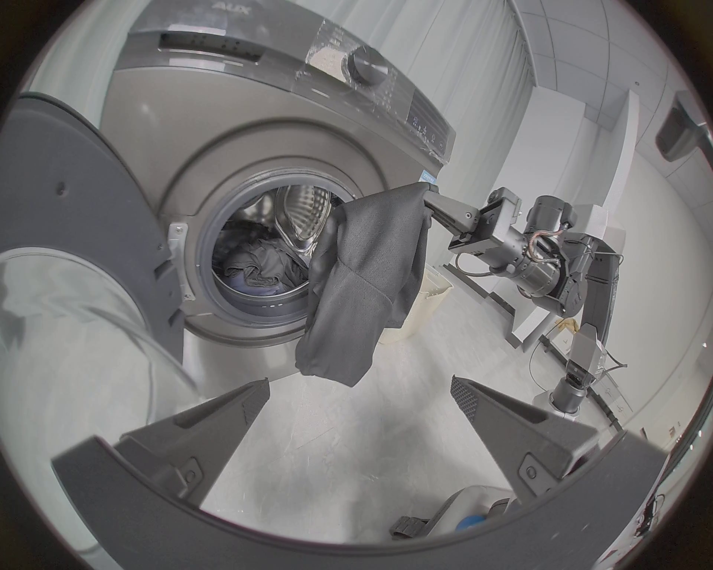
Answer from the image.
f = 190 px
> Using depth, how far is pixel <190, 206> from pixel <511, 185>? A rough figure will do.
108 inches
> Using depth, how far is pixel <460, 156> from pixel <378, 451>? A rough figure will do.
71 inches
> Using depth, how far is pixel <197, 153> from pixel <342, 156>? A rough figure will do.
8 inches
> depth from camera for pixel <197, 153>
A rough figure will do.
6 inches
